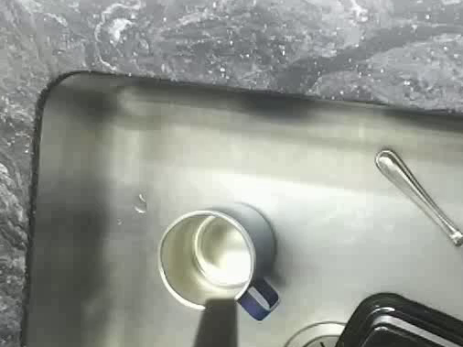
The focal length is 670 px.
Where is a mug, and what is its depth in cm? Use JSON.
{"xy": [216, 250], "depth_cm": 69.3}
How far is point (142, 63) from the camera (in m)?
0.529
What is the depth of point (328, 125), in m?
0.650
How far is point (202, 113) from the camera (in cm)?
67.1
